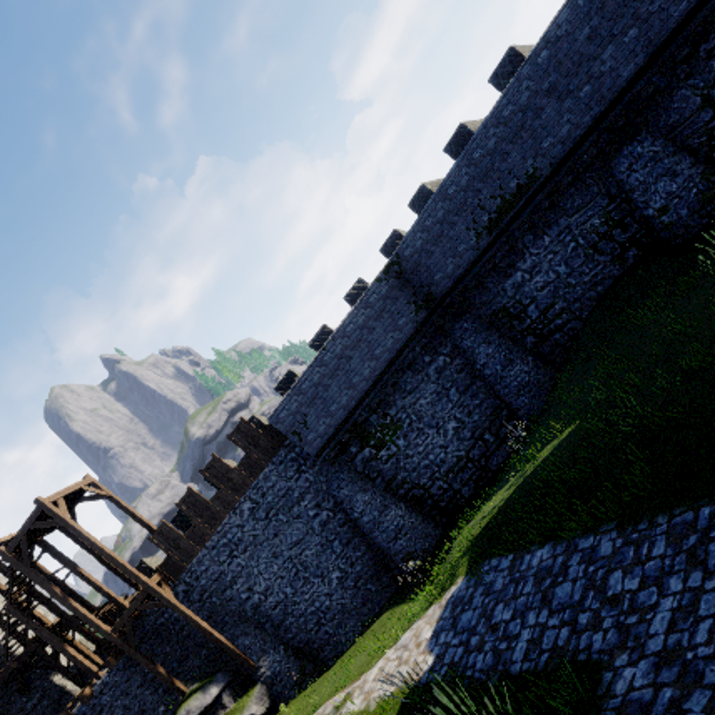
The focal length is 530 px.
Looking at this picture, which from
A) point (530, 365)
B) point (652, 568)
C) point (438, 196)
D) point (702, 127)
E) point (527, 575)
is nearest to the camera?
point (652, 568)

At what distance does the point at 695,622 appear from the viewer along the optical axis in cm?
600

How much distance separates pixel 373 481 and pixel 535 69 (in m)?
15.7

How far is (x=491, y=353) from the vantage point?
840 inches

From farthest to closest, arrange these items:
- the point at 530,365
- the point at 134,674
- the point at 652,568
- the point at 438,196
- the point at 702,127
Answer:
the point at 134,674
the point at 530,365
the point at 438,196
the point at 702,127
the point at 652,568

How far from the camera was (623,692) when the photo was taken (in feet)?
19.4

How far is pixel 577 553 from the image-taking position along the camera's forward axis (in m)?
9.03

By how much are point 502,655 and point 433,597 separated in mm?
4922

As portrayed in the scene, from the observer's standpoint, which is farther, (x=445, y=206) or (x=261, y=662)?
(x=261, y=662)

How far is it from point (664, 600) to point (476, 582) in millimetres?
5179

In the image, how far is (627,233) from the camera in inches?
695

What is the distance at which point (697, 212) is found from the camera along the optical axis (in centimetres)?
1518

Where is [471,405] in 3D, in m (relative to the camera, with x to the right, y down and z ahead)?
(4.80, 2.10, 22.65)

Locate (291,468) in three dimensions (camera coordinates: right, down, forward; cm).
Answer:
(-291, 494, 2297)

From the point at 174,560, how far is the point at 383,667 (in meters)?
14.1

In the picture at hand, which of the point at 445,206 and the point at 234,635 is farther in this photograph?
the point at 234,635

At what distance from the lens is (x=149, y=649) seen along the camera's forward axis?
22982mm

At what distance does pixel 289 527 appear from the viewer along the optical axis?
2305cm

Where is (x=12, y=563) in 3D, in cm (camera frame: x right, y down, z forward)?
(-1513, 908, 2220)

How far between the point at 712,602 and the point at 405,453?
1694 cm

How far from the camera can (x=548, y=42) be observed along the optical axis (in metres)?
15.4

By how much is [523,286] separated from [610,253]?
10.2ft
